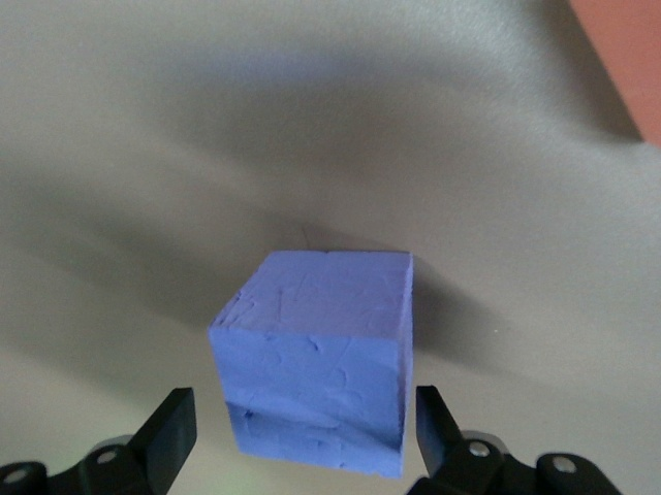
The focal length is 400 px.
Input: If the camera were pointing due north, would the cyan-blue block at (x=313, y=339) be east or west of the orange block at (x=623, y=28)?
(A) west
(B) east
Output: (A) west
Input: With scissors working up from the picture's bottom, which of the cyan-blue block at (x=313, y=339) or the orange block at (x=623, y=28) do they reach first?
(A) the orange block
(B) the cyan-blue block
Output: (B) the cyan-blue block
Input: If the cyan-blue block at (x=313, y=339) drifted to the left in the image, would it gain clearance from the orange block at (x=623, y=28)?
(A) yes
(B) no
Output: (A) yes
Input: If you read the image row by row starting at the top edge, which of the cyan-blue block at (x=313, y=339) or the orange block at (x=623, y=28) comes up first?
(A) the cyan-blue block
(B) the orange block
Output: (B) the orange block
